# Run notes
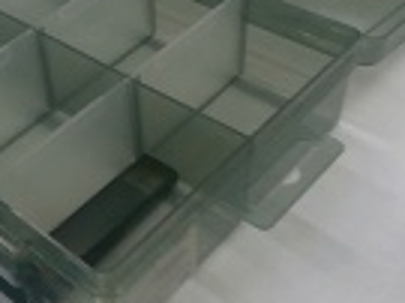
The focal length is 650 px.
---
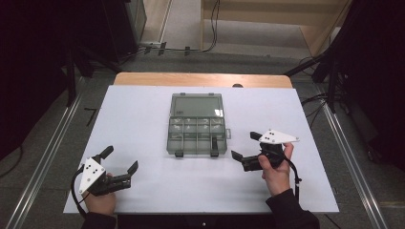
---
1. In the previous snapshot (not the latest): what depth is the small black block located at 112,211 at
22.3 centimetres
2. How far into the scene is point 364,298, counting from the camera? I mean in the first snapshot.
20.7 centimetres
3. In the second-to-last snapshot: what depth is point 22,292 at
18.8 centimetres
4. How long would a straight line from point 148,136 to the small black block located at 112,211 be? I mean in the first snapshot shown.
3.0 centimetres
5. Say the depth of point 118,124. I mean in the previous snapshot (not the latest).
22.0 centimetres
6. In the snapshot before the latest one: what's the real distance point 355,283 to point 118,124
9.1 centimetres
